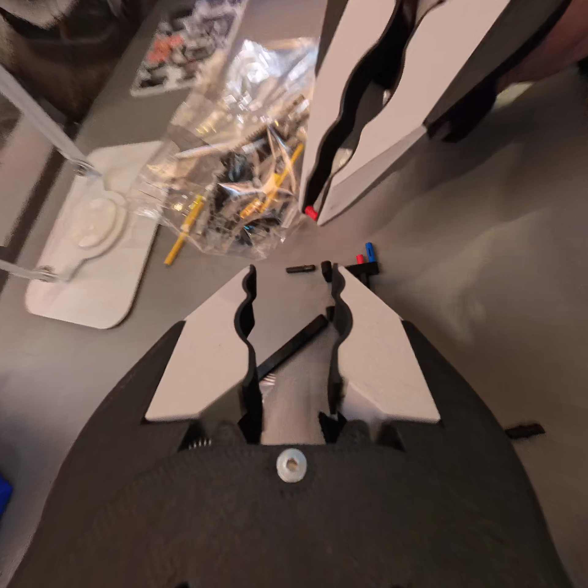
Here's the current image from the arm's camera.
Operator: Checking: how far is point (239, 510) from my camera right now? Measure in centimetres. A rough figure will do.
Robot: About 4 cm.
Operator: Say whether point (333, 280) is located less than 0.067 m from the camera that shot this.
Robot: No.
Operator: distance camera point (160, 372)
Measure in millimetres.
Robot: About 72 mm.
